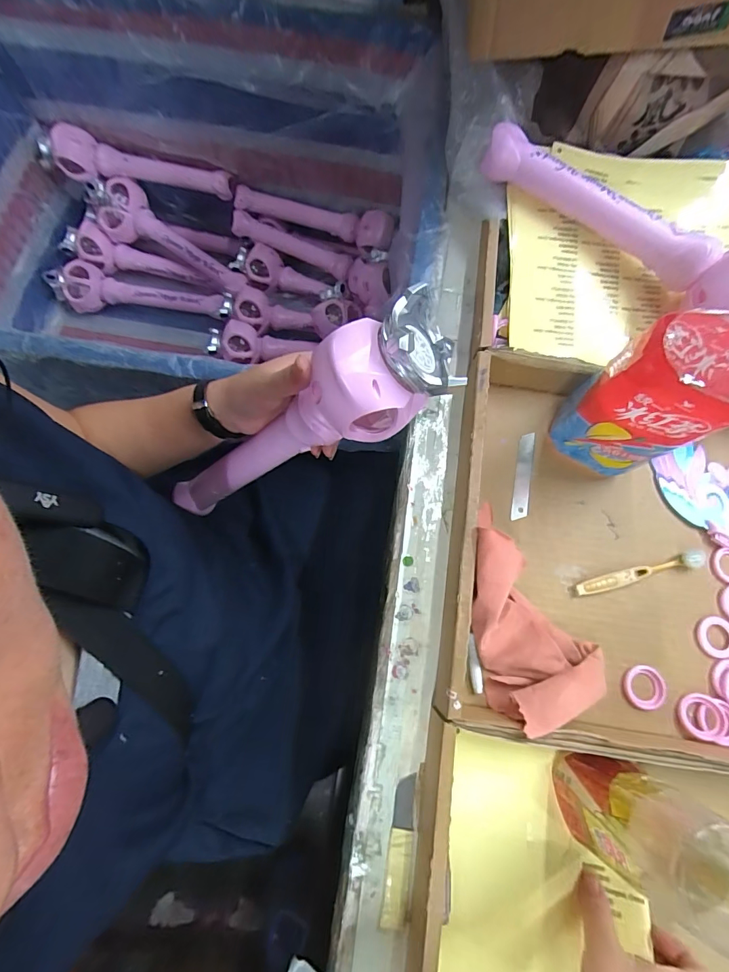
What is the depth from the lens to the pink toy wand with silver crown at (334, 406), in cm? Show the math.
Edge pixels: (173, 501), (452, 344)
Real size across the view ≈ 29.3 cm
Size in pixels = sqrt((452 - 173)^2 + (501 - 344)^2) = 320 px
Focal length ≈ 420 px
Distance from the camera = focal length * real size / size in pixels = 420 * 29.3 / 320 = 38.5 cm
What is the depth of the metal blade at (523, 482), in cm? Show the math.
Edge pixels: (528, 434), (518, 520)
Real size across the view ≈ 9.2 cm
Size in pixels = sqrt((528 - 518)^2 + (520 - 434)^2) = 87 px
Distance from the camera = focal length * real size / size in pixels = 420 * 9.2 / 87 = 44.4 cm
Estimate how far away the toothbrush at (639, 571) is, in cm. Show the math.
Edge pixels: (572, 592), (706, 556)
Real size across the view ≈ 14.0 cm
Size in pixels = sqrt((706 - 572)^2 + (592 - 556)^2) = 139 px
Distance from the camera = focal length * real size / size in pixels = 420 * 14.0 / 139 = 42.3 cm
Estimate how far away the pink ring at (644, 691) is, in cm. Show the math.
Edge pixels: (644, 664), (644, 712)
Real size across the view ≈ 4.4 cm
Size in pixels = 712 - 664 = 48 px
Distance from the camera = focal length * real size / size in pixels = 420 * 4.4 / 48 = 38.5 cm
